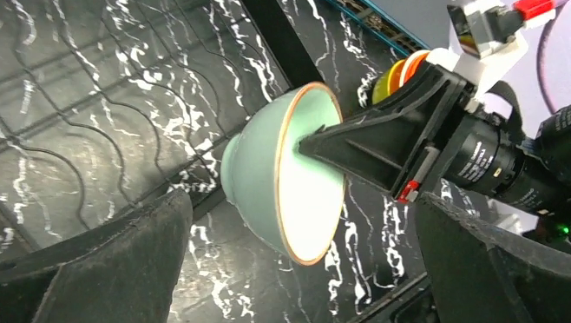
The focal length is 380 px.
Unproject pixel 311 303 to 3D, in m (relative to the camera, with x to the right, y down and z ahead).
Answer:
(0.030, 0.159, 0.424)

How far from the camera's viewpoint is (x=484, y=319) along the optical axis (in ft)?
0.294

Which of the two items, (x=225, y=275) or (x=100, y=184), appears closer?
(x=100, y=184)

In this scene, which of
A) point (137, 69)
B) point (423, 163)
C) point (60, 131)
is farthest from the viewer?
point (137, 69)

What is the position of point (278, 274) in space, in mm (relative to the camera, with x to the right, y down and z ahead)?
(-6, 121, 406)

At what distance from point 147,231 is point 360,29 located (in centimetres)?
49.4

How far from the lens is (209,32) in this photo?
1.316ft

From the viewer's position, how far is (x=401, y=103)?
10.75 inches

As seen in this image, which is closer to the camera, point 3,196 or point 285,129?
point 285,129

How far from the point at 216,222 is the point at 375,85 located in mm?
304

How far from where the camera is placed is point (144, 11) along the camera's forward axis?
1.200 ft

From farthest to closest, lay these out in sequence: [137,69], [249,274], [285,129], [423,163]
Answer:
[249,274], [137,69], [423,163], [285,129]

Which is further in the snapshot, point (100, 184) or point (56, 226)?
point (100, 184)

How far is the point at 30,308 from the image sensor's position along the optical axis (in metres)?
0.066

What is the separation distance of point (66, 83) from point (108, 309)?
288mm

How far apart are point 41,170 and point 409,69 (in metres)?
0.395

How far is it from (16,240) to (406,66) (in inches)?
16.78

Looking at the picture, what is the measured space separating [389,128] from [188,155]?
0.196 m

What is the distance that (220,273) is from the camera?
371 mm

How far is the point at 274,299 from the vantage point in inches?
15.72

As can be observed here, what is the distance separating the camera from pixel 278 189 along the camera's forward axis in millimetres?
199

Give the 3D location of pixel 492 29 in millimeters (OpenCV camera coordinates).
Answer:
(139, -88, 241)

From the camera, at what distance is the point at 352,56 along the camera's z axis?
516 mm
